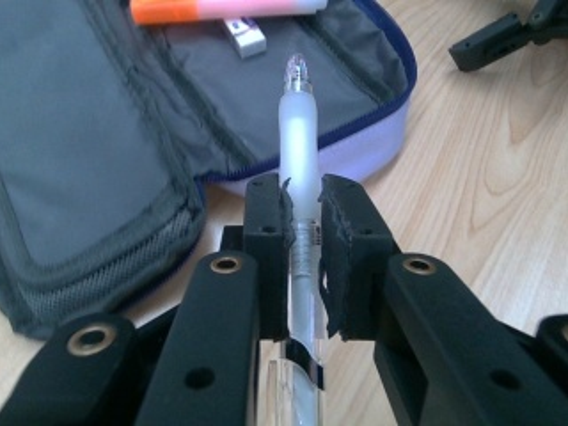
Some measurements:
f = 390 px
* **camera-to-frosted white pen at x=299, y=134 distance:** 11 cm
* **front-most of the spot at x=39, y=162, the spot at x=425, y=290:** the spot at x=425, y=290
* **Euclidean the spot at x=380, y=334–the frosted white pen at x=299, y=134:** 6 cm
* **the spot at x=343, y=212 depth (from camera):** 9 cm
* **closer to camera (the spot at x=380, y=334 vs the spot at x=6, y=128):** the spot at x=380, y=334
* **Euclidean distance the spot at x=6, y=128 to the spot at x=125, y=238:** 9 cm
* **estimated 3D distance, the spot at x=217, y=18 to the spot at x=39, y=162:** 14 cm
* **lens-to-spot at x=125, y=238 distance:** 17 cm
